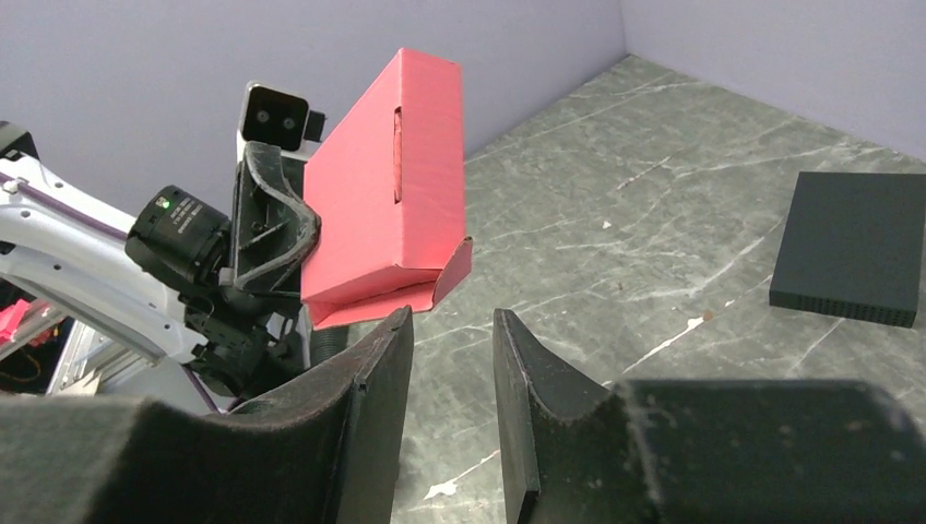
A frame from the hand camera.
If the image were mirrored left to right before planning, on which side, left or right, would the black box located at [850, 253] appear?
left

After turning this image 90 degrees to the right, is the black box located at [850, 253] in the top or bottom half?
bottom

